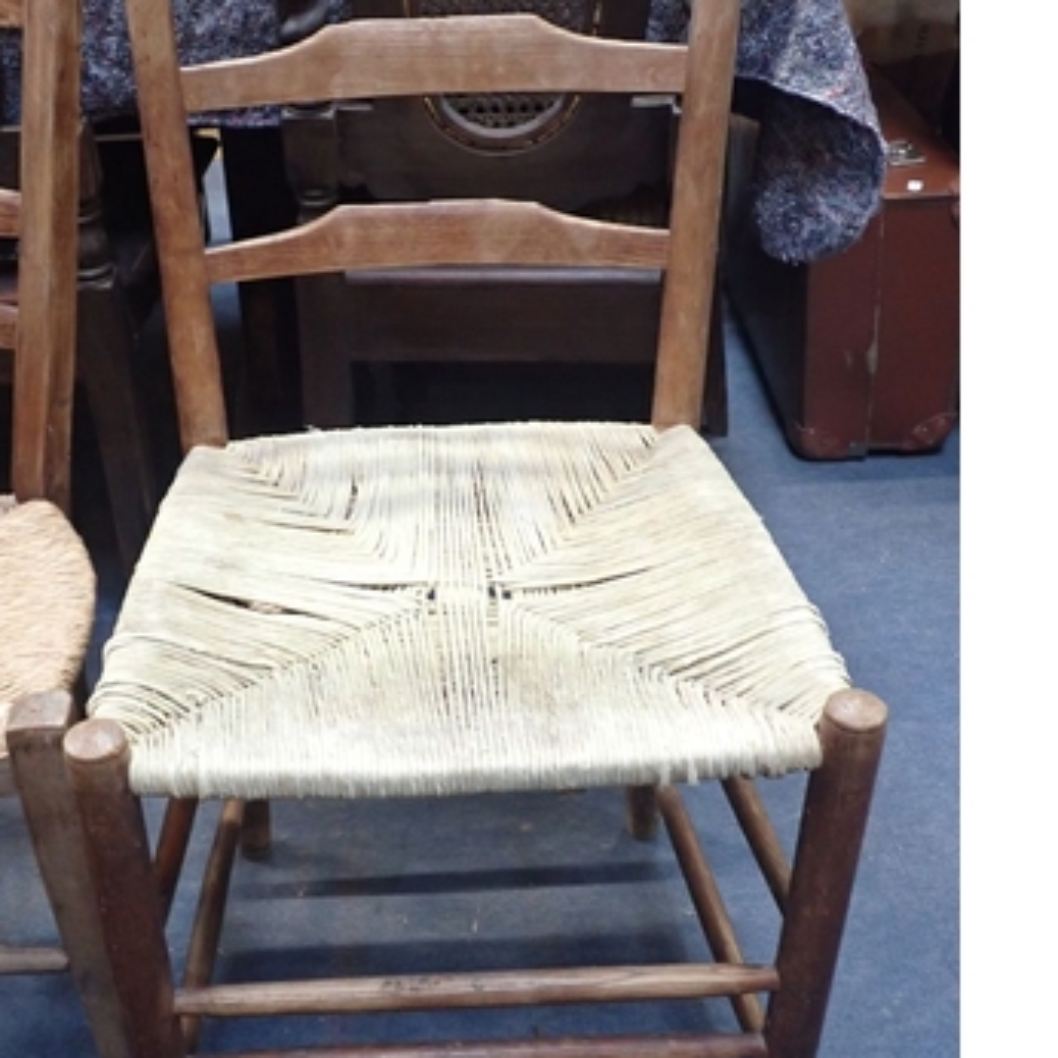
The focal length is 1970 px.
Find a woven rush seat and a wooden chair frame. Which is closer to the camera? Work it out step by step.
Woven rush seat: at (463, 619), depth ≈ 119.3 cm
Wooden chair frame: at (444, 230), depth ≈ 134.2 cm
Compare the depths: 119.3 < 134.2
Closer to the camera: woven rush seat
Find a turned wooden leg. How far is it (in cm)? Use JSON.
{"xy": [814, 934], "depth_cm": 114.2}
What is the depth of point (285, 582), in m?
1.226
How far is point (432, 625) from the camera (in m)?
1.189
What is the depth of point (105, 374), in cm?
165.9
